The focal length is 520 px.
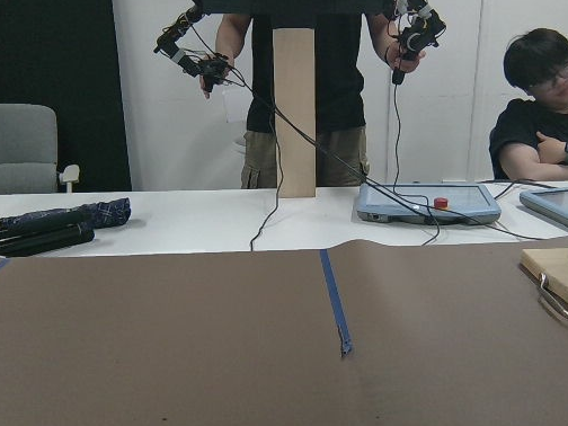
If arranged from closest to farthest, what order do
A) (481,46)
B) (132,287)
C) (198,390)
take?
(198,390), (132,287), (481,46)

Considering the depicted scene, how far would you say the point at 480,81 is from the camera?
8.150ft

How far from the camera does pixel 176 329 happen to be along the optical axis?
50.6 centimetres

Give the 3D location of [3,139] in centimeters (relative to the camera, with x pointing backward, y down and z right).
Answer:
(-221.5, -30.3, -114.7)

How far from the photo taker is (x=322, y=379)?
1.389 ft

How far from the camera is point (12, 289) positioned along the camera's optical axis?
0.604 meters

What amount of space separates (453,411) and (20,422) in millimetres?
316

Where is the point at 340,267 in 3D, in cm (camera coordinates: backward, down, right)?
(-62.7, 6.6, 6.9)

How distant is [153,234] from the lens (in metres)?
1.060

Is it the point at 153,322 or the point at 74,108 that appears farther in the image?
the point at 74,108

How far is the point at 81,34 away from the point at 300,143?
144.4cm

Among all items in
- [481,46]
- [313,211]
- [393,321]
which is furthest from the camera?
[481,46]

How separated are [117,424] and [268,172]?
1271 millimetres

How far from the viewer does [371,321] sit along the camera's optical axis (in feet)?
1.667

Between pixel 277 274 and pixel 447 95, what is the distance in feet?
7.040

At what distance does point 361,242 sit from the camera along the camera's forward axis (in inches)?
27.00

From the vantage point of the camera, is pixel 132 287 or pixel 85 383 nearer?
pixel 85 383

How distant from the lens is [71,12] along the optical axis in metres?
2.206

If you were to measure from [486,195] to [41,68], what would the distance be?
1.928 meters

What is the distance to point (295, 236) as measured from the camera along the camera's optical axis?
1030 millimetres

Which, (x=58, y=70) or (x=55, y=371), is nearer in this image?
(x=55, y=371)

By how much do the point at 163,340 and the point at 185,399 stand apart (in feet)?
0.306

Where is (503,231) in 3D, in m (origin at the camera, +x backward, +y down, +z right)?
(-0.994, 0.036, 0.424)
